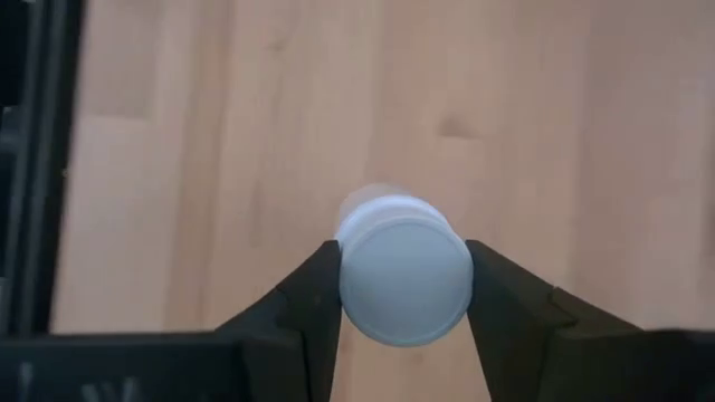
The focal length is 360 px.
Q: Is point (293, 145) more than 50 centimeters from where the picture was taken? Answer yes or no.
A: no
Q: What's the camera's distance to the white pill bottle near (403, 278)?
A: approximately 9.3 centimeters
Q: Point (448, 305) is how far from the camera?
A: approximately 9.3 centimeters
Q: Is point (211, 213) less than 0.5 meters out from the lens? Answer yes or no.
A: yes
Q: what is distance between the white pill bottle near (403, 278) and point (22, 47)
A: approximately 28.0 centimeters
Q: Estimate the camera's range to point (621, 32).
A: approximately 24.6 centimeters
